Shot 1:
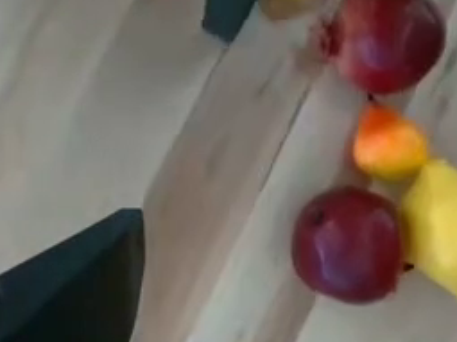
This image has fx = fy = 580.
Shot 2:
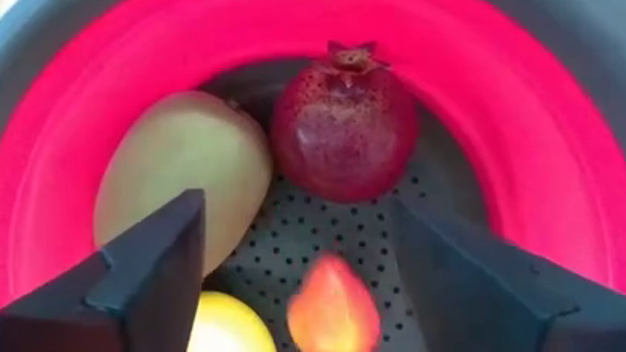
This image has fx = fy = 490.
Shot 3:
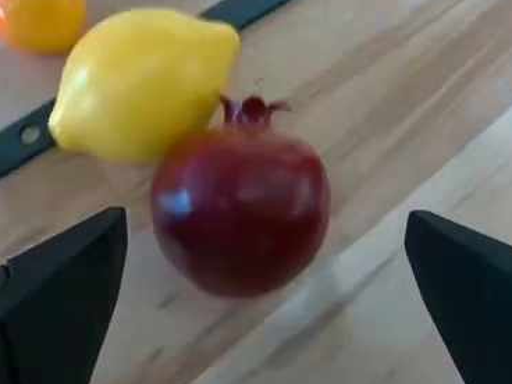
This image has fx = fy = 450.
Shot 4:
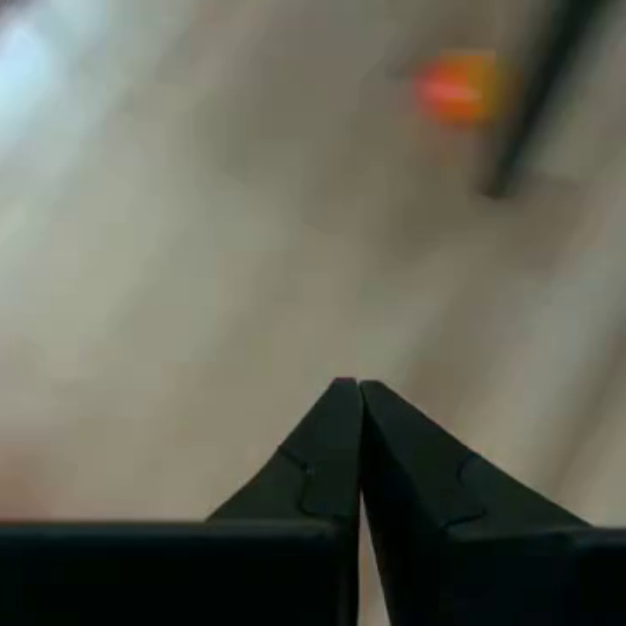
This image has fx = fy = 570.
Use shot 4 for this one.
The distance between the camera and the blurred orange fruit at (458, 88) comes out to 26.3cm.
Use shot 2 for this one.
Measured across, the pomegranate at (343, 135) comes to 4.6cm.
